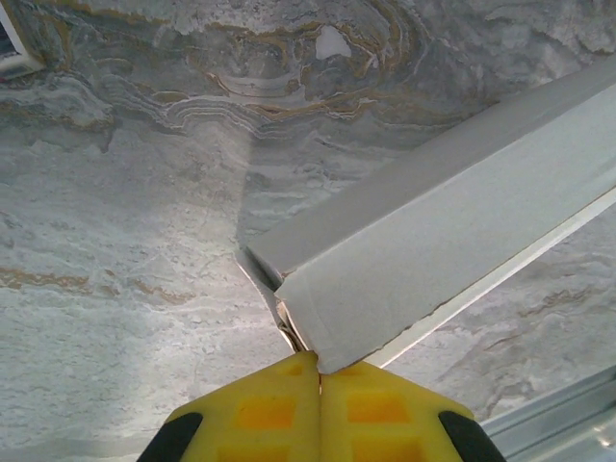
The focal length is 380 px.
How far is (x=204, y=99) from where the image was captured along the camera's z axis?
19.8 centimetres

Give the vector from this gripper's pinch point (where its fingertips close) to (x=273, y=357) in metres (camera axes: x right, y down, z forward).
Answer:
(-0.026, 0.044, 0.143)

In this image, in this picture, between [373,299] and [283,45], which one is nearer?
[373,299]

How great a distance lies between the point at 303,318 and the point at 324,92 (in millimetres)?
165

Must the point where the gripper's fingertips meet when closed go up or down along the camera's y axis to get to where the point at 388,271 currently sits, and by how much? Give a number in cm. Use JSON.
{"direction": "up", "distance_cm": 2.5}

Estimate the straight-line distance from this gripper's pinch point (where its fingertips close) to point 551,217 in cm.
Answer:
7.4

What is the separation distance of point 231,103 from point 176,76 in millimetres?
30

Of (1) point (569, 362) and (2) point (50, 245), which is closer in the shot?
(2) point (50, 245)

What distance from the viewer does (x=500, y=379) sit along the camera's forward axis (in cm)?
30.3

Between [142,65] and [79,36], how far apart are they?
29 millimetres

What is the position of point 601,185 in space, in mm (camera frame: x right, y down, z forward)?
(82, -13, 106)

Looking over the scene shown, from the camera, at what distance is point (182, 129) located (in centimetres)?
19.7

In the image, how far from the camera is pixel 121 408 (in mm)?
212

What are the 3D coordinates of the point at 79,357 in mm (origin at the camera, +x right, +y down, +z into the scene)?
(-125, 67, 200)

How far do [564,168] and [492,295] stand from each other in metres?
0.200

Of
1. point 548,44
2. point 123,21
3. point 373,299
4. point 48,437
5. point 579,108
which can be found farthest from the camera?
point 548,44

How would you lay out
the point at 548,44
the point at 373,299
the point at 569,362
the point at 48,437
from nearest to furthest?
the point at 373,299
the point at 48,437
the point at 548,44
the point at 569,362

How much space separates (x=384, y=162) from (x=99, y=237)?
16.7cm

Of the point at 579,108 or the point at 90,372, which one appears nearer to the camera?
the point at 579,108

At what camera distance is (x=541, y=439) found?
33.1 cm

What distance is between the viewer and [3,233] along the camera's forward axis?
0.590 ft

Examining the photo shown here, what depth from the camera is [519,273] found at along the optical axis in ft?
0.950

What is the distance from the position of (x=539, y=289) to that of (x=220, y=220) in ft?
0.833

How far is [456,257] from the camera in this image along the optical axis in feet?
0.313

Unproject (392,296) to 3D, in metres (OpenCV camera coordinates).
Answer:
(0.019, 0.016, 0.090)

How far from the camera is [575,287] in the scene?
0.312 metres

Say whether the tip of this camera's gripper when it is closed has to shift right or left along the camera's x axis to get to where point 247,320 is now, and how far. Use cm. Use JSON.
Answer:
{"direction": "left", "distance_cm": 4.0}
